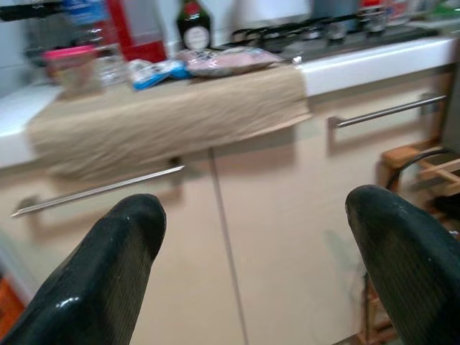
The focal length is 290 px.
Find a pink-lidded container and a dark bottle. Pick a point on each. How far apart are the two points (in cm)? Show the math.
Pink-lidded container: at (72, 67), depth ≈ 39.6 cm
Dark bottle: at (194, 19), depth ≈ 69.4 cm
Difference in the image plane ≈ 25.8 cm
Depth difference = 69.4 - 39.6 = 29.8 cm
Distance = √(difference in the image plane² + depth difference²) = √(25.8² + 29.8²) = 39.4 cm
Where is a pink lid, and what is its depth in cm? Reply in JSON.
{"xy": [60, 53], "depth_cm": 38.8}
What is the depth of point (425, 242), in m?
0.07
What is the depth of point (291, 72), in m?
0.37
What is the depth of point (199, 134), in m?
0.35
